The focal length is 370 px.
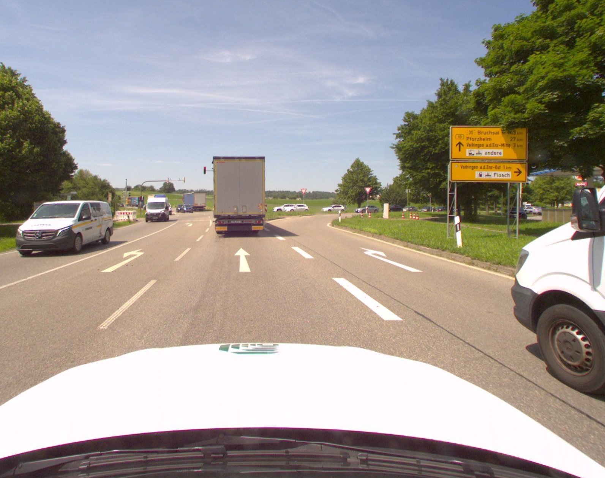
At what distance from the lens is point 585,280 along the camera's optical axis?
3.43 m

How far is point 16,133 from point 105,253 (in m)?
15.3

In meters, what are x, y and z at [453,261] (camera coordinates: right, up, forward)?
(4.04, -0.55, 11.03)

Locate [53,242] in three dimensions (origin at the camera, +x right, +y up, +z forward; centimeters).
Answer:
(-816, -15, 1102)

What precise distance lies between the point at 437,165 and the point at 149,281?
31.7 m

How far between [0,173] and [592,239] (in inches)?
905

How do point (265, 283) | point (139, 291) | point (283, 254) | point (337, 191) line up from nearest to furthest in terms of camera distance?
point (139, 291) < point (265, 283) < point (283, 254) < point (337, 191)

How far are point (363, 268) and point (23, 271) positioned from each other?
826 centimetres

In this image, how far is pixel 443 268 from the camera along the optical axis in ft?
31.8

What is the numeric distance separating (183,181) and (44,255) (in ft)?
161

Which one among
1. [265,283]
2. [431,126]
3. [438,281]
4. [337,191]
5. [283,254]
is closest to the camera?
[265,283]

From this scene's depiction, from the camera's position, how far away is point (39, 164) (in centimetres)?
2171

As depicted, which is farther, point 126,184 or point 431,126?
point 126,184

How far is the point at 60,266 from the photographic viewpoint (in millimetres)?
8880

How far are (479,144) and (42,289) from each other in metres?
14.6

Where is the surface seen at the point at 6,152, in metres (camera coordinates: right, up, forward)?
(-15.54, 4.39, 16.88)

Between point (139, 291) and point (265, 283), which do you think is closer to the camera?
point (139, 291)

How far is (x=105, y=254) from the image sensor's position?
11201mm

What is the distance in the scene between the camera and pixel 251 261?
10.3 metres

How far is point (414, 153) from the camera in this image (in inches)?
1332

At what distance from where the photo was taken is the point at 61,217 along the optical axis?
11.9 m

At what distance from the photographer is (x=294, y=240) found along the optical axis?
1685 centimetres
